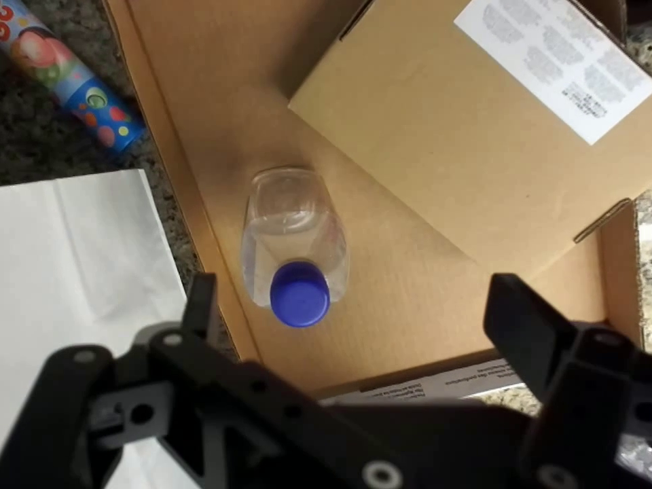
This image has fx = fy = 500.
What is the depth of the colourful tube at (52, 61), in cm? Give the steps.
Physical span ≈ 3.2 cm
Opposite edges: (36, 78), (67, 47)
Span in pixels = √((67 − 36)² + (78 − 47)²) = 44 px
Distance = focal length × physical span / span in pixels = 500 × 3.2 / 44 = 36.4 cm
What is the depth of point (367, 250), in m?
0.431
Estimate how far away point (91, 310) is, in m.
0.249
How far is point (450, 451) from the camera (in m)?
0.085
